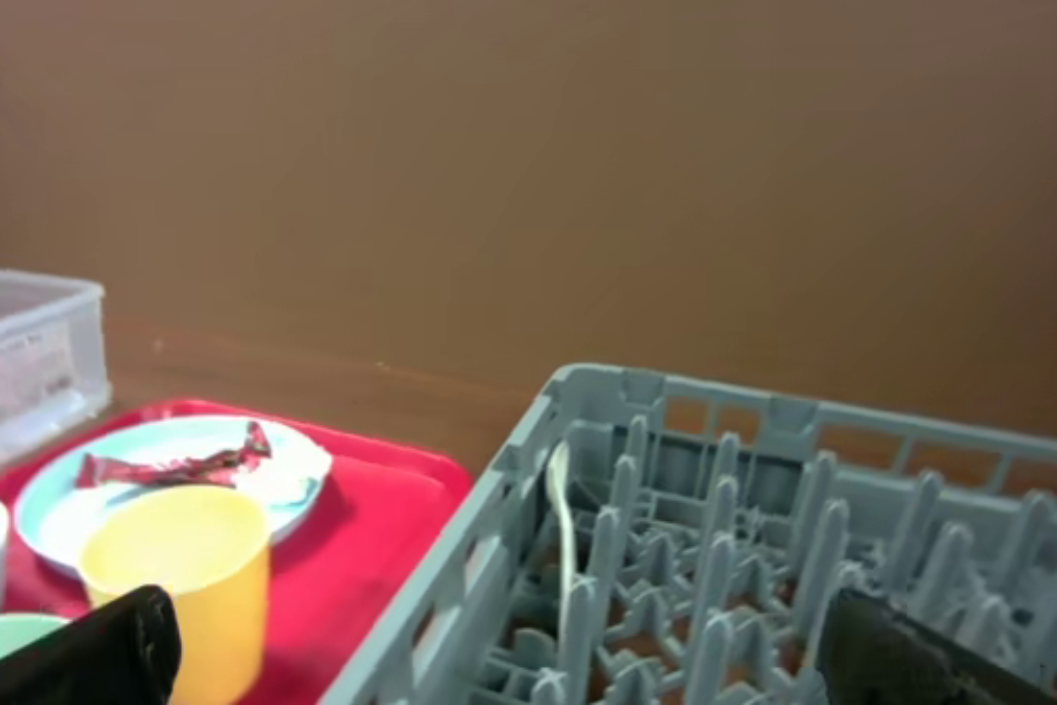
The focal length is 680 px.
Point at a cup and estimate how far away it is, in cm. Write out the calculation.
Position in the image: (184, 541)
Endpoints: (139, 499), (257, 673)
Size in the image = √((257 - 139)² + (673 - 499)²) = 210 px
Real size ≈ 9.8 cm
Distance from the camera = focal length · real size / size in the image = 680 · 9.8 / 210 = 31.7 cm
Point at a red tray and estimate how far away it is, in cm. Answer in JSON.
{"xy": [392, 493], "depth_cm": 47.7}
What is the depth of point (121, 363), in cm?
66.5
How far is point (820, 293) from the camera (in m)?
0.55
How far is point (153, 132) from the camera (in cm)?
68.7
